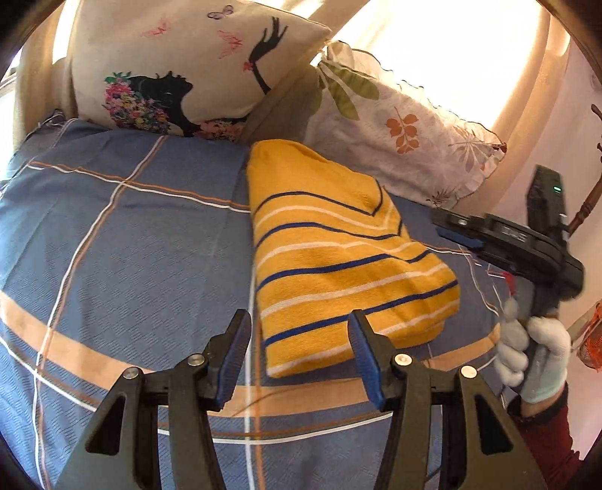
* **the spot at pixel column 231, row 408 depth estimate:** 13.2 centimeters
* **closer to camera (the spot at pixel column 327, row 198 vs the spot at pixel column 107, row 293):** the spot at pixel column 107, row 293
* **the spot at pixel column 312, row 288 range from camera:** 16.6 centimeters
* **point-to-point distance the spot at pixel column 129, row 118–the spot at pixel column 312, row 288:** 37.0 centimeters
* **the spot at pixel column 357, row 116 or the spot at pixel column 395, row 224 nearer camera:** the spot at pixel column 395, row 224
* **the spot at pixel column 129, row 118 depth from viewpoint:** 24.1 centimeters
